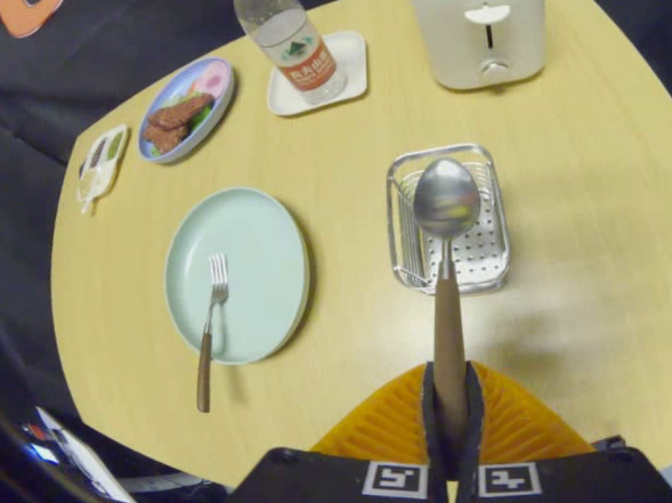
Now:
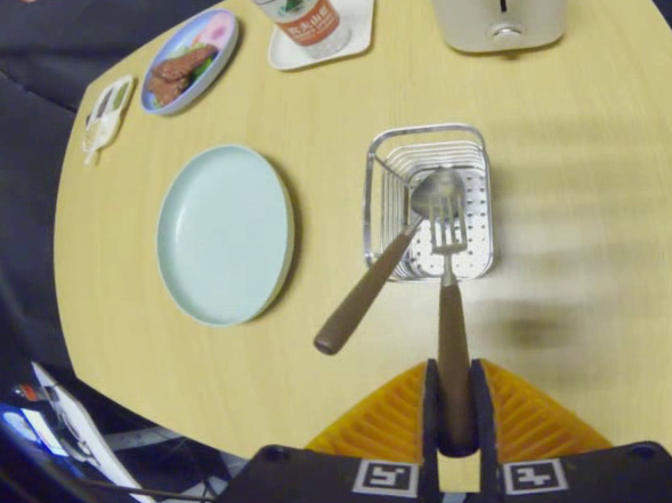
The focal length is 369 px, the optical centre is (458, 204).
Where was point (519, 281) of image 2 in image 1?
[530, 292]
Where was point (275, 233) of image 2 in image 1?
[290, 269]
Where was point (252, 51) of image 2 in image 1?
[250, 99]
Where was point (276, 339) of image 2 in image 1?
[296, 374]
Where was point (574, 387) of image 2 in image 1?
[598, 391]
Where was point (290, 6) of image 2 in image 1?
[294, 49]
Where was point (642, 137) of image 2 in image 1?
[626, 153]
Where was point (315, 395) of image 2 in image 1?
hidden
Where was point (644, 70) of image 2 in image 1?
[620, 93]
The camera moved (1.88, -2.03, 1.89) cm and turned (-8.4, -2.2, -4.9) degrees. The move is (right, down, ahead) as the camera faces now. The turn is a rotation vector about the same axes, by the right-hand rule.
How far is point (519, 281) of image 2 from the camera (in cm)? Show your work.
In image 1: (530, 292)
Lens distortion: too large to triangulate
Estimated depth ≈ 28.4 cm
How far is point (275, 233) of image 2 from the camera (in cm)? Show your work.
In image 1: (290, 269)
Lens distortion: too large to triangulate
Estimated depth ≈ 31.6 cm
